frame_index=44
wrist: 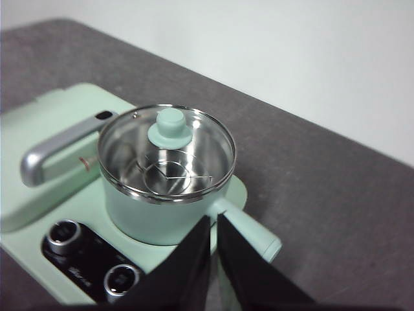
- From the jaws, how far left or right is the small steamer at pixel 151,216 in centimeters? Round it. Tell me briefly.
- Roughly 6 centimetres left for the small steamer at pixel 151,216.
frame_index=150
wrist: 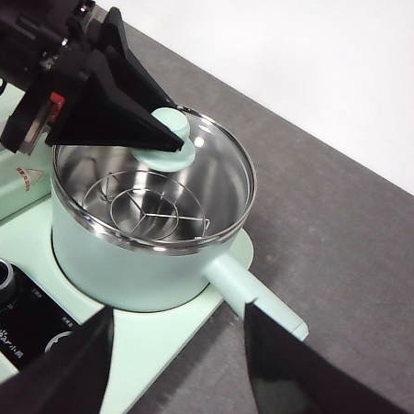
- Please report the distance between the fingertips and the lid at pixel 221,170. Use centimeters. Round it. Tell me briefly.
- The lid at pixel 221,170 is 23 centimetres away.
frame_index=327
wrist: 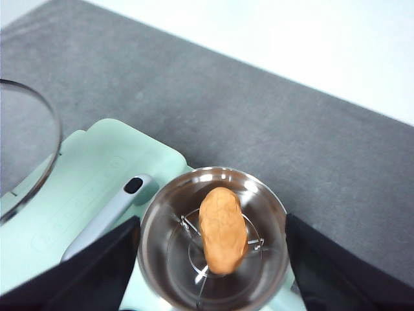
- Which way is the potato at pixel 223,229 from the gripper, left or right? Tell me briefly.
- I'd say right.
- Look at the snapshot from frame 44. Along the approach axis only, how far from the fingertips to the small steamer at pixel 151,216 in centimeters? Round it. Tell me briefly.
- Approx. 15 centimetres.
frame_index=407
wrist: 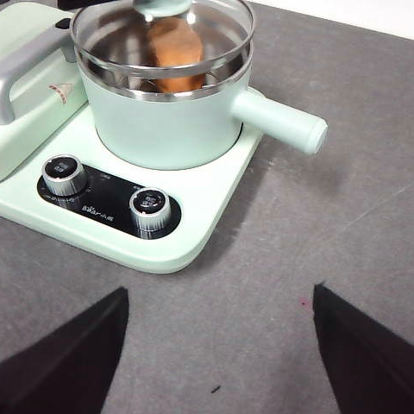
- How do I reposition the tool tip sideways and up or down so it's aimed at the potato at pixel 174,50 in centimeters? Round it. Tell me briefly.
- Translate 4 centimetres left and 8 centimetres up.
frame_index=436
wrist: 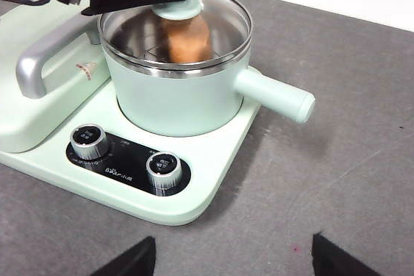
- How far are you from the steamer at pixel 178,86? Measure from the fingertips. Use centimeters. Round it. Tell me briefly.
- About 22 centimetres from the steamer at pixel 178,86.
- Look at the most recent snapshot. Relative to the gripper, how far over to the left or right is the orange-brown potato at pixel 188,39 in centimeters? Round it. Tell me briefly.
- 5 centimetres left or so.
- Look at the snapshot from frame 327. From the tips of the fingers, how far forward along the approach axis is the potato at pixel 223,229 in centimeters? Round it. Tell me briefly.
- 14 centimetres.
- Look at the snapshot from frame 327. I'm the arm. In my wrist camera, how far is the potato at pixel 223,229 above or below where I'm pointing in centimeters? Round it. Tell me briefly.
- 11 centimetres down in the wrist view.
